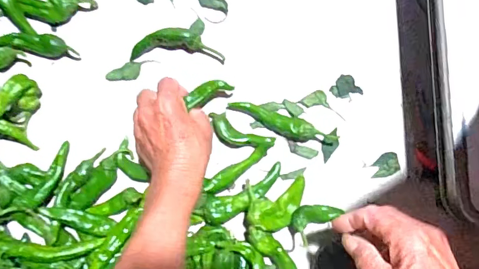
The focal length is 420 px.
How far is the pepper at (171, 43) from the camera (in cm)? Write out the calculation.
Edge pixels: (131, 53), (224, 56)
Physical size ≈ 11.2 cm
Size in the image = sqrt((224 - 131)^2 + (56 - 53)^2) = 93 px
Distance = focal length * physical size / size in the image = 420 * 11.2 / 93 = 50.6 cm
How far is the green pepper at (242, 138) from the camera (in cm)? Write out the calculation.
Edge pixels: (208, 114), (272, 146)
Physical size ≈ 8.3 cm
Size in the image = sqrt((272 - 208)^2 + (146 - 114)^2) = 72 px
Distance = focal length * physical size / size in the image = 420 * 8.3 / 72 = 48.4 cm
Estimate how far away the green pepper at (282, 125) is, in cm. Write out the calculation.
Edge pixels: (228, 103), (331, 144)
Physical size ≈ 12.9 cm
Size in the image = sqrt((331 - 228)^2 + (144 - 103)^2) = 111 px
Distance = focal length * physical size / size in the image = 420 * 12.9 / 111 = 48.8 cm
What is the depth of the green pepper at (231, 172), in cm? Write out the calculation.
Edge pixels: (202, 191), (267, 152)
Physical size ≈ 8.7 cm
Size in the image = sqrt((267 - 202)^2 + (191 - 152)^2) = 76 px
Distance = focal length * physical size / size in the image = 420 * 8.7 / 76 = 48.1 cm
